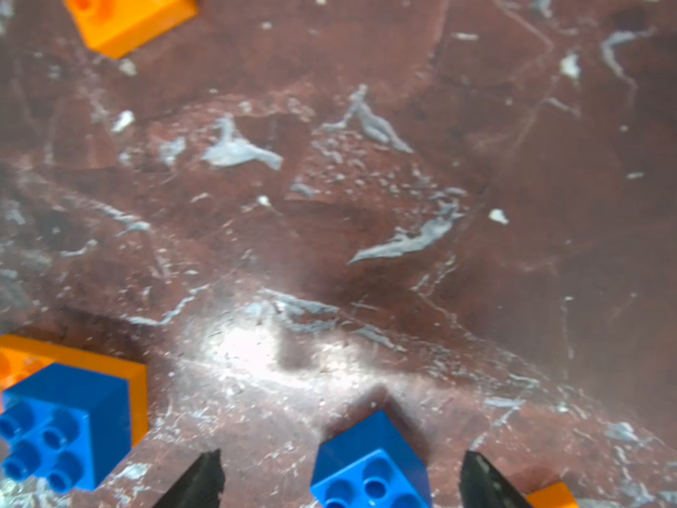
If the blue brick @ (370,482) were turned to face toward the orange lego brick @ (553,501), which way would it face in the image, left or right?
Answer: right
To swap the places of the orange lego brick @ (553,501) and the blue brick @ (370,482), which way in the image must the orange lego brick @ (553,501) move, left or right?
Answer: left
